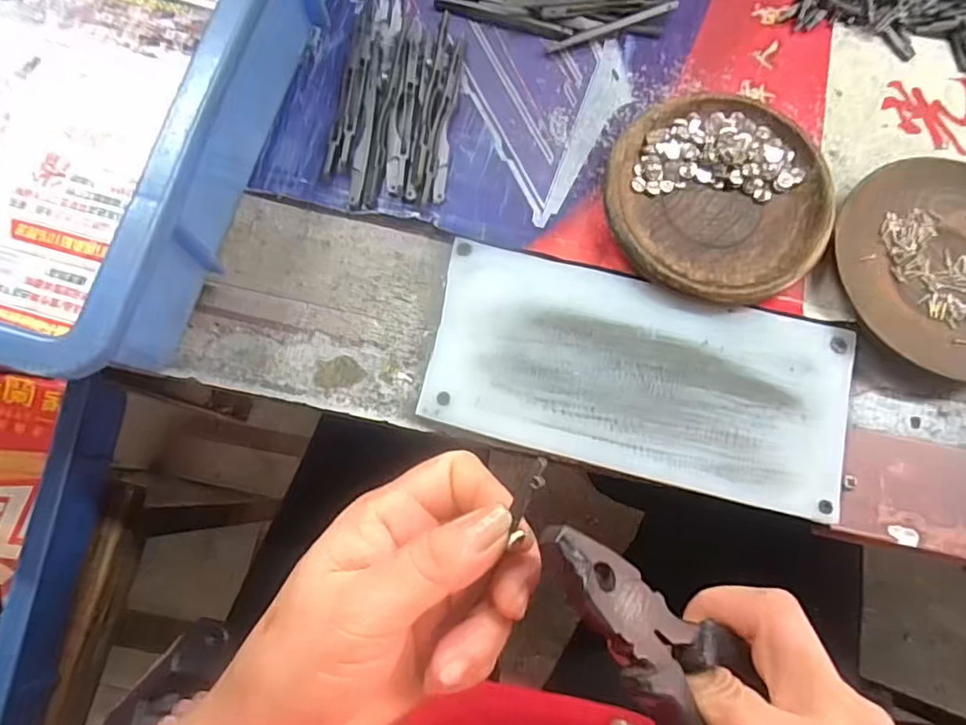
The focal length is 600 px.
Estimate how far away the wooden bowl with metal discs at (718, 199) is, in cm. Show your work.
Edge pixels: (604, 199), (835, 200)
Actual size ≈ 11.8 cm
Size in the image = sqrt((835 - 604)^2 + (200 - 199)^2) = 231 px
Distance from the camera = focal length * actual size / size in the image = 600 * 11.8 / 231 = 30.6 cm
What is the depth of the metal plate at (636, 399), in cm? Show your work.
Edge pixels: (435, 336), (846, 435)
Actual size ≈ 20.3 cm
Size in the image = sqrt((846 - 435)^2 + (435 - 336)^2) = 423 px
Distance from the camera = focal length * actual size / size in the image = 600 * 20.3 / 423 = 28.8 cm
